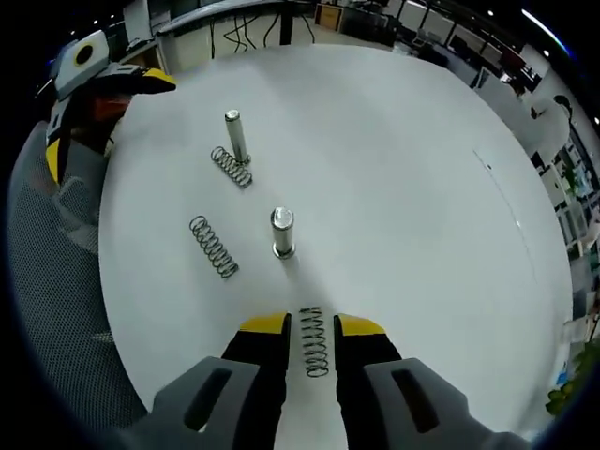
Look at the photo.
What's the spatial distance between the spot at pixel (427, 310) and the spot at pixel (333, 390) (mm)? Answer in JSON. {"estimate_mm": 103}
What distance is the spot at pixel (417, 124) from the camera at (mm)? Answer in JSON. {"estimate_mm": 240}
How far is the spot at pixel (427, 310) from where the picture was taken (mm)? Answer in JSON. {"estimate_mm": 142}
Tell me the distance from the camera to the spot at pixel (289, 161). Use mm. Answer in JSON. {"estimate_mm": 183}
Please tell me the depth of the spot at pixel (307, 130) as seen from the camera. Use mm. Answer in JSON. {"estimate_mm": 202}
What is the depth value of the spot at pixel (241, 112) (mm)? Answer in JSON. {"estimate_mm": 207}
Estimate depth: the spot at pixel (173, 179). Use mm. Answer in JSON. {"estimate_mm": 165}
